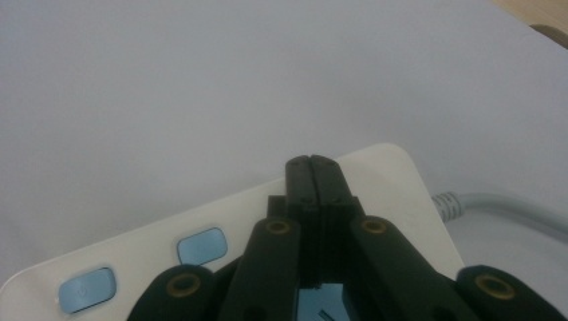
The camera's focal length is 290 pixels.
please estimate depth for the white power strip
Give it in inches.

Estimated at 4.7 inches.

